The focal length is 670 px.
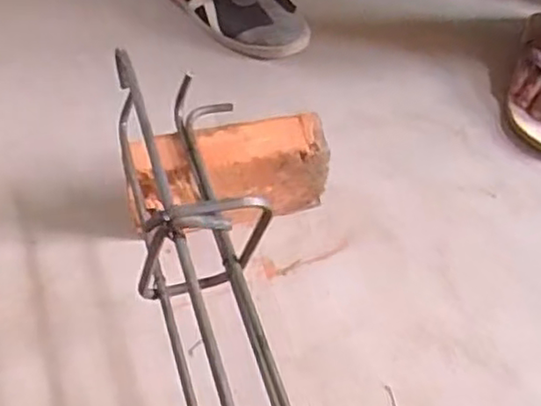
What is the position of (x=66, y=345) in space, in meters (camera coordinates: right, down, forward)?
(-0.181, 0.126, 0.593)

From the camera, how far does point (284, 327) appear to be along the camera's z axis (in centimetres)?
61.0

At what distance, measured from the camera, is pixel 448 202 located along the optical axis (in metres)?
0.694

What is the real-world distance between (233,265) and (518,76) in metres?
0.452

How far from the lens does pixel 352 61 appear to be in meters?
0.811

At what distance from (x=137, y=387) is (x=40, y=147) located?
1.007 ft

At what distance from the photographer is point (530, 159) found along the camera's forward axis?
29.12 inches

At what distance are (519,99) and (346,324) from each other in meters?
0.350

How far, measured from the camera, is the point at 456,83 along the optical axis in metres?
0.810

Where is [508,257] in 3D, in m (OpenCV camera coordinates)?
(0.233, 0.053, 0.655)

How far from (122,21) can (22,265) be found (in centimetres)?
36.2

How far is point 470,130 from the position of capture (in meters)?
0.761

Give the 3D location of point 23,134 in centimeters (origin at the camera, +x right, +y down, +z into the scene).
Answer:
(-27.8, -7.8, 75.4)

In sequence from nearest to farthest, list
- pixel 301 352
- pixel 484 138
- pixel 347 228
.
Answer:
1. pixel 301 352
2. pixel 347 228
3. pixel 484 138

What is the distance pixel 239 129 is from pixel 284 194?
80 mm

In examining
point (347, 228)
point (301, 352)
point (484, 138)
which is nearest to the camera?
point (301, 352)

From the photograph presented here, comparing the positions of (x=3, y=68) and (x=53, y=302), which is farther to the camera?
(x=3, y=68)

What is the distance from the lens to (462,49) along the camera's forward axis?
0.844 metres

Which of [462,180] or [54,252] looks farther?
[462,180]

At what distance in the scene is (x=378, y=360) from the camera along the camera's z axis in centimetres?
59.3

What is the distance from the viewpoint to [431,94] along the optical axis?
2.601ft

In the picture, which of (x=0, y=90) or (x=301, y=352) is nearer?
(x=301, y=352)

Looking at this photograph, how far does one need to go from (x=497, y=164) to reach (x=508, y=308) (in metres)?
0.183
